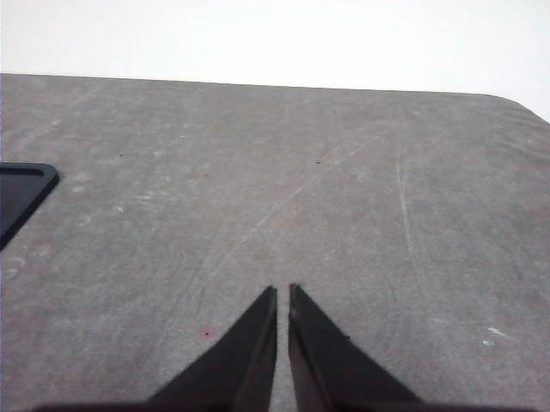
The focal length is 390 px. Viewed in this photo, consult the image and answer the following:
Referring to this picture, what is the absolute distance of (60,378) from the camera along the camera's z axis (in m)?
0.220

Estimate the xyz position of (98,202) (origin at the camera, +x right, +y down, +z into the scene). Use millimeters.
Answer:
(-172, -2, 365)

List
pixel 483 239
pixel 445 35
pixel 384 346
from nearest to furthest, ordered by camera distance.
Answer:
1. pixel 384 346
2. pixel 483 239
3. pixel 445 35

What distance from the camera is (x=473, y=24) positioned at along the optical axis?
656mm

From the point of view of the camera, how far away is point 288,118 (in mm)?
574

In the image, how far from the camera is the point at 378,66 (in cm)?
69.1

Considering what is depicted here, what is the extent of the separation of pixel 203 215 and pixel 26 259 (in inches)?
5.52

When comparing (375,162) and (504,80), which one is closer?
(375,162)

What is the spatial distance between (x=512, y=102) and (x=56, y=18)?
0.792 metres

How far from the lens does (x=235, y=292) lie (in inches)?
11.10

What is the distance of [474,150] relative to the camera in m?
0.512

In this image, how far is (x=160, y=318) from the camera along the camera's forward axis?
26.0 centimetres

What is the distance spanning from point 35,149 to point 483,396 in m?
0.487

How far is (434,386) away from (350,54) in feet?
1.909

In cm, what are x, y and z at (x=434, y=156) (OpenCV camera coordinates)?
(19.2, -6.1, 49.2)

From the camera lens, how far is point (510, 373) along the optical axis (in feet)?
0.786

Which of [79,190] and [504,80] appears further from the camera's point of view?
[504,80]

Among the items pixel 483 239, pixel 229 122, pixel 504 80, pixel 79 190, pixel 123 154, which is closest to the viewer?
pixel 483 239

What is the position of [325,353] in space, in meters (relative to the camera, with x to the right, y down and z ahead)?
(0.009, 0.031, 0.083)

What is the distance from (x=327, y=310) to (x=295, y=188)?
0.538 feet

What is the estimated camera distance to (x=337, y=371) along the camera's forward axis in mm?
76

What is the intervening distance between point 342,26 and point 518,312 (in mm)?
535
